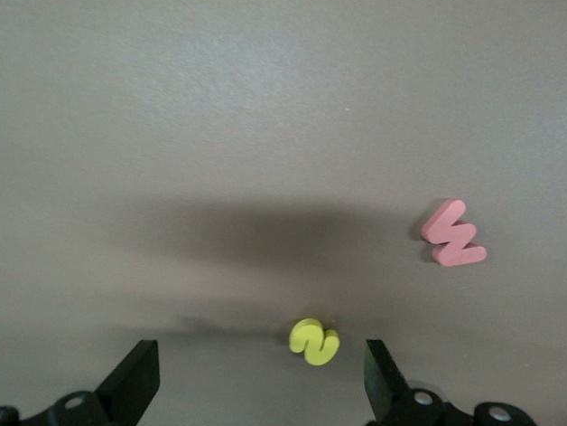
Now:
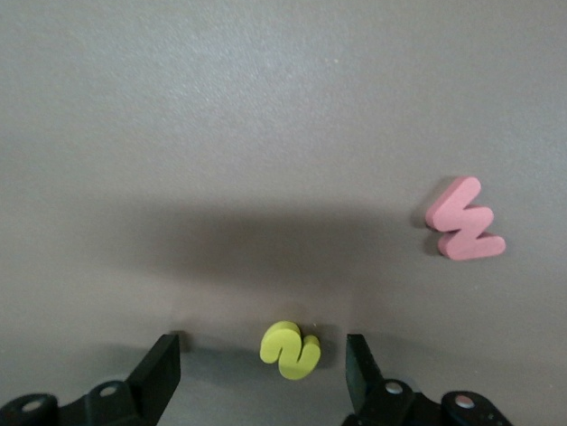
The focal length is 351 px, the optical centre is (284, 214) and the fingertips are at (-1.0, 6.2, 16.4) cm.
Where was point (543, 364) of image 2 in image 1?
[522, 347]
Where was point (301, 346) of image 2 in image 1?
[323, 338]
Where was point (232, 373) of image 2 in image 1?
[257, 355]
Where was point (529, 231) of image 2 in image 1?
[506, 241]
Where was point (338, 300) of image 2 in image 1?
[350, 298]
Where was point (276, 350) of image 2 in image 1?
[303, 342]
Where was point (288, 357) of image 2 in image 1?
[313, 347]
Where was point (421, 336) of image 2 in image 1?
[420, 328]
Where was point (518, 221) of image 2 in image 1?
[497, 233]
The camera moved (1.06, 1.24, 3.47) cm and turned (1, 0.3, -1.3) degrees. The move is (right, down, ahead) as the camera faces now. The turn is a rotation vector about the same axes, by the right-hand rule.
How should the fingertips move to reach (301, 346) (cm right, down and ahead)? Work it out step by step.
Same point in image 1: (323, 338)
Lens distortion: small
With the camera's turn undone = (323, 338) rotated by (-1, -0.3, 1.3) degrees = (318, 346)
Disparity in x = 318 - 301 = 17 px
Pixels from centre = 318 - 284 = 34 px
Depth = (focal length * move right - pixels from centre * move ahead) / disparity = (351 * 1.06 - 34 * 3.47) / 17 = (372.06 - 117.98) / 17 = 254.08 / 17 = 14.9 cm
Right of the camera = (x - centre x) * depth / focal length = (301 - 284) * 14.9 / 351 = 0.7 cm
Down from the camera = (y - centre y) * depth / focal length = (346 - 214) * 14.9 / 351 = 5.6 cm
Offset = (right, down, depth) - fingertips = (0.7, 5.6, 14.9) - (-1.0, 6.2, 16.4) = (1.7, -0.6, -1.5) cm
Would the fingertips close on that exact spot? yes
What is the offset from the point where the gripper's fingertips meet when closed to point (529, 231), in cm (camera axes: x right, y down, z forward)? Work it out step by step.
Same point in image 1: (506, 241)
Lens distortion: small
With the camera's turn undone = (506, 241) rotated by (-1, -0.3, 1.3) degrees = (503, 252)
Disparity in x = 503 - 529 = -26 px
Pixels from centre = 503 - 284 = 219 px
Depth = (focal length * move right - pixels from centre * move ahead) / disparity = (351 * 1.06 - 219 * 3.47) / (-26) = (372.06 - 759.93) / (-26) = -387.87 / (-26) = 14.9 cm
Right of the camera = (x - centre x) * depth / focal length = (529 - 284) * 14.9 / 351 = 10.4 cm
Down from the camera = (y - centre y) * depth / focal length = (231 - 214) * 14.9 / 351 = 0.7 cm
Offset = (right, down, depth) - fingertips = (10.4, 0.7, 14.9) - (-1.0, 6.2, 16.4) = (11.4, -5.5, -1.5) cm
Would the fingertips close on that exact spot? no
